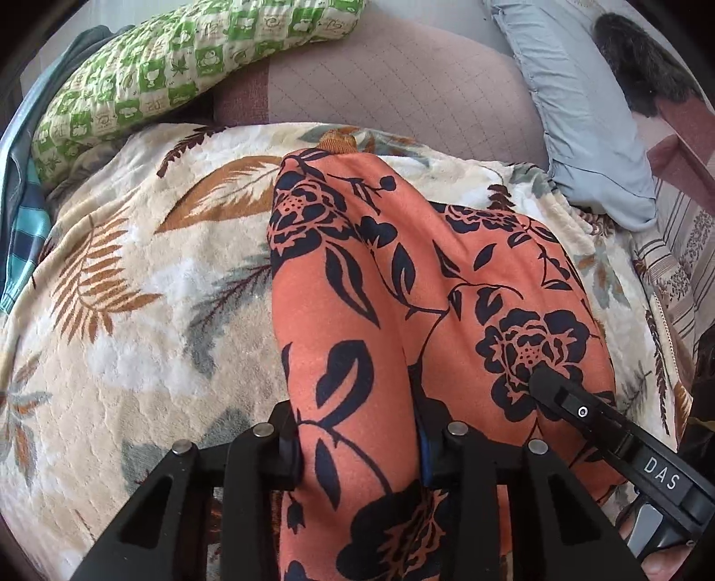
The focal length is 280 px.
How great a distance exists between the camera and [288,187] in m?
0.137

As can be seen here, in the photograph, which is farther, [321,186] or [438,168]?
[438,168]

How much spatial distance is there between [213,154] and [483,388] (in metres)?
0.359

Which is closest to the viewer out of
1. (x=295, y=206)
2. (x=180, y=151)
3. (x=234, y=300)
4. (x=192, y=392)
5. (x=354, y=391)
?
(x=354, y=391)

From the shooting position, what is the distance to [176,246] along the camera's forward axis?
0.200m

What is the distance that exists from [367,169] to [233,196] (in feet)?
0.488

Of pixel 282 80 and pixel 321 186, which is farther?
pixel 282 80

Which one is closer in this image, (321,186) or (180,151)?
(321,186)

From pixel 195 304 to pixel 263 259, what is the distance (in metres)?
0.064

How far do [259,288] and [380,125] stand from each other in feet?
0.992

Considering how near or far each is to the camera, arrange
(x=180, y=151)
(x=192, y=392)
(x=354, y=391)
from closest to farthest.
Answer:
(x=354, y=391)
(x=192, y=392)
(x=180, y=151)

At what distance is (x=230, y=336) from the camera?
0.172m

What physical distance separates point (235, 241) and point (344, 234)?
0.451ft

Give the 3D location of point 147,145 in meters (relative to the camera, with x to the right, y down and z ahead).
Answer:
(-0.271, -0.210, 0.231)

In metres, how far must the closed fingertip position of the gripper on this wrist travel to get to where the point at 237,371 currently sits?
0.083

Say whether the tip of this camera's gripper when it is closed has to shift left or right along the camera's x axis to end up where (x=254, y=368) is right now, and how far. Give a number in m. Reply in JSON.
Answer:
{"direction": "left", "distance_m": 0.066}

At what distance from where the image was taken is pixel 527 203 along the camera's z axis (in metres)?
0.302

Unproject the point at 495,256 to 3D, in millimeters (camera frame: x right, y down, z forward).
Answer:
(91, -33, 161)

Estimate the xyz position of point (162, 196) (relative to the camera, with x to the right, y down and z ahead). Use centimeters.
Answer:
(-20.7, -11.8, 22.1)

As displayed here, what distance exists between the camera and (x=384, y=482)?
0.068m

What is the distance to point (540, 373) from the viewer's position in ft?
0.398

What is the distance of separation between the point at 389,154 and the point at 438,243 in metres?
0.196

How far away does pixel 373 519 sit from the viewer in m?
0.063

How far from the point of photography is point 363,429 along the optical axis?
75mm

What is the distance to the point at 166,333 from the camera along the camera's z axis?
6.42 inches

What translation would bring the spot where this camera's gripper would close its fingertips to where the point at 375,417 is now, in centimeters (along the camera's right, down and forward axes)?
(0.6, -0.2, -5.3)

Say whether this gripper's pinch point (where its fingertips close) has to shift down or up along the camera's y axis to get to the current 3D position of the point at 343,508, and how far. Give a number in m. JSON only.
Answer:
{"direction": "down", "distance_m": 0.024}
